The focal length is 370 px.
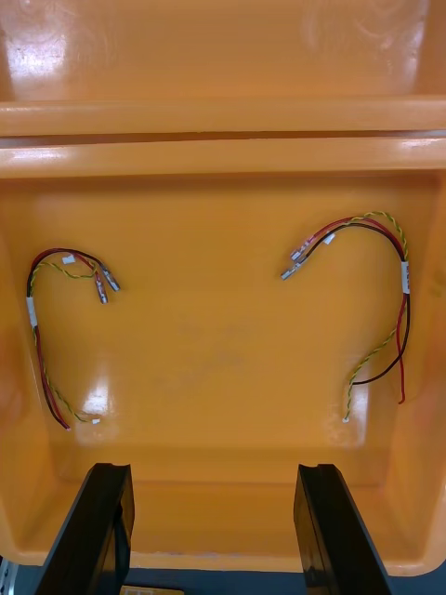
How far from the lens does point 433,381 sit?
0.837ft

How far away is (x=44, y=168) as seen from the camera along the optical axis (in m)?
0.18

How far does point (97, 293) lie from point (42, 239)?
5.3 centimetres

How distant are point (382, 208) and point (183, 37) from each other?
0.17 metres

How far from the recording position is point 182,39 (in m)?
0.22

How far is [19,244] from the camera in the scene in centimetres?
26.1

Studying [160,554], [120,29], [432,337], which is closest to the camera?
[120,29]

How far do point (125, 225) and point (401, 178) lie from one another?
0.614 feet

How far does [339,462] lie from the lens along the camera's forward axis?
32.1 centimetres

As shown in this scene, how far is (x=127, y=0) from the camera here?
0.21m

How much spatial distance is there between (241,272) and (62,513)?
25.4 cm

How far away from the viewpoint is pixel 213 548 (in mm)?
282

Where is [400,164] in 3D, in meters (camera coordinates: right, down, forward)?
(0.090, -0.065, 0.176)

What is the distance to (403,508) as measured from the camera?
292mm

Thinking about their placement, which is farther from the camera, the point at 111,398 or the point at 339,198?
the point at 111,398

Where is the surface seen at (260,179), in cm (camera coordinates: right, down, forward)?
(3.0, -7.7, 24.1)

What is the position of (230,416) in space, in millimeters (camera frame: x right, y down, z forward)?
(13, 100, 308)

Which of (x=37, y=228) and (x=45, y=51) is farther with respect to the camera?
(x=37, y=228)

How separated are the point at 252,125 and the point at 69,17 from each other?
140 mm

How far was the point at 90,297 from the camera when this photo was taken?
0.27 m

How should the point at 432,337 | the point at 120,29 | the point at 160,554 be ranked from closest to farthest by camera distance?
1. the point at 120,29
2. the point at 432,337
3. the point at 160,554

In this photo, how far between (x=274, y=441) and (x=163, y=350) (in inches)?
4.97

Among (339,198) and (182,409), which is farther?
(182,409)
